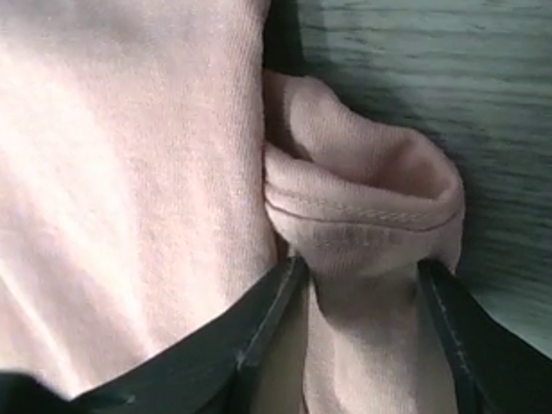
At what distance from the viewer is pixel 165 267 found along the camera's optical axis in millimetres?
164

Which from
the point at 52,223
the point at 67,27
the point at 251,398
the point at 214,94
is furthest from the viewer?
the point at 52,223

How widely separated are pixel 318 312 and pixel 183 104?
0.05 meters

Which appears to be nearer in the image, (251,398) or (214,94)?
(251,398)

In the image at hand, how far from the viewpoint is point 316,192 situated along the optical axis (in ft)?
0.44

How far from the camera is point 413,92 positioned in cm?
13.4

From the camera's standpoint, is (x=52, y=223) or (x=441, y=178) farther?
(x=52, y=223)

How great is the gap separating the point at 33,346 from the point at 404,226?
6.00 inches

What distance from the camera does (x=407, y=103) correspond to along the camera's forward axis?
0.14m

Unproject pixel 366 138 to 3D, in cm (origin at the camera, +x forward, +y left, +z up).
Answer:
(13.6, -1.8, 1.3)

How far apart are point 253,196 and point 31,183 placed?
8.6 cm

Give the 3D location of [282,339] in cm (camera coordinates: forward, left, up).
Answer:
(10.4, -0.1, -1.9)

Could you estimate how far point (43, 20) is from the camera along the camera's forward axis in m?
0.17

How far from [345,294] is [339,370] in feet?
0.07

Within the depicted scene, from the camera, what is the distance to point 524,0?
111mm

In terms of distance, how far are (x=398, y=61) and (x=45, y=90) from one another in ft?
0.28

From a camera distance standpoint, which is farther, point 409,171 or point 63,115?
point 63,115

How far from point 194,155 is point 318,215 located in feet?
0.10

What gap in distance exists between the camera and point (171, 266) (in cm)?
16.3

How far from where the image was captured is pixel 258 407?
8.3 cm

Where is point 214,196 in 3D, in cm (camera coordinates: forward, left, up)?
(14.7, 1.2, 0.2)

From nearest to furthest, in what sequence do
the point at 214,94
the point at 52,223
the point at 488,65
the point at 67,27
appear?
the point at 488,65 → the point at 214,94 → the point at 67,27 → the point at 52,223

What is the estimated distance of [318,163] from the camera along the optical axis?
5.48 inches
